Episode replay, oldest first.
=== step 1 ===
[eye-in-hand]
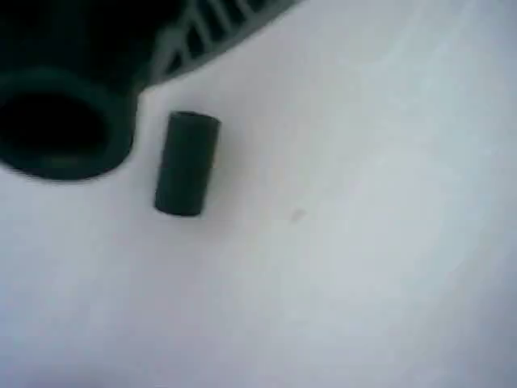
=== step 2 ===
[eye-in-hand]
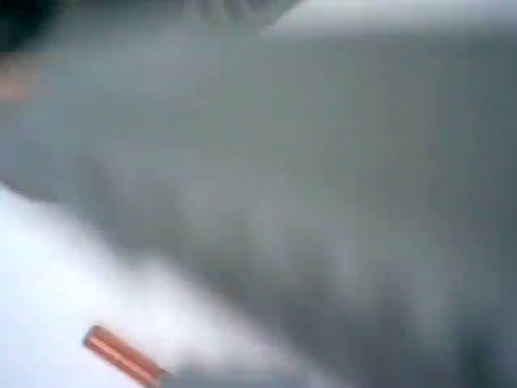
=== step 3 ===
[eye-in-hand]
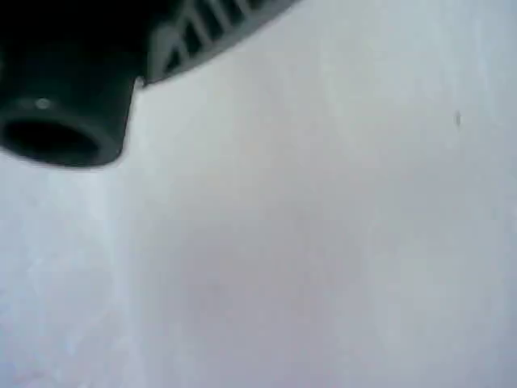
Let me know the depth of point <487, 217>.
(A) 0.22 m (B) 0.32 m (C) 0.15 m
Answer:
(A)
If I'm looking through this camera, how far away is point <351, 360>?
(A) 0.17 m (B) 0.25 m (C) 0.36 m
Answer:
(B)
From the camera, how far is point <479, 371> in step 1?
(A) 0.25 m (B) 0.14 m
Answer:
(A)
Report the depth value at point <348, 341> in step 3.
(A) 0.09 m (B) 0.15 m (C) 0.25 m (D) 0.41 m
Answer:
(C)
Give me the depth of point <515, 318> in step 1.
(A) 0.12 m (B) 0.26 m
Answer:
(B)
